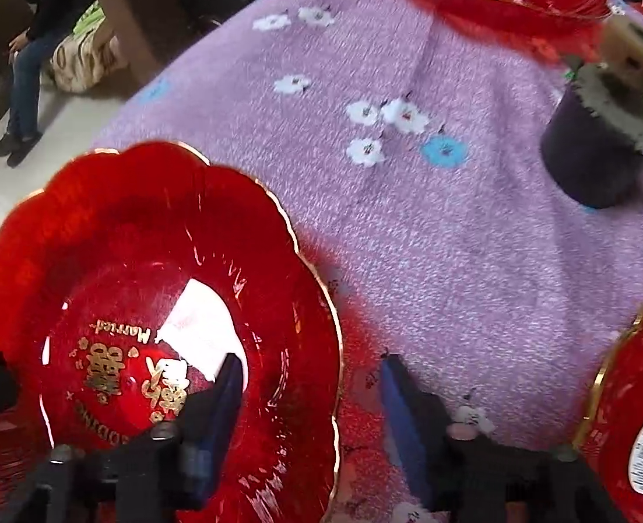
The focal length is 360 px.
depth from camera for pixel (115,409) Its depth is about 13.9 cm.
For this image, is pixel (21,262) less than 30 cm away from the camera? Yes
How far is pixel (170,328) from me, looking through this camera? Maybe 14.8 cm.
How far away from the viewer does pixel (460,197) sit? It's roughly 15.8 cm from the lens.
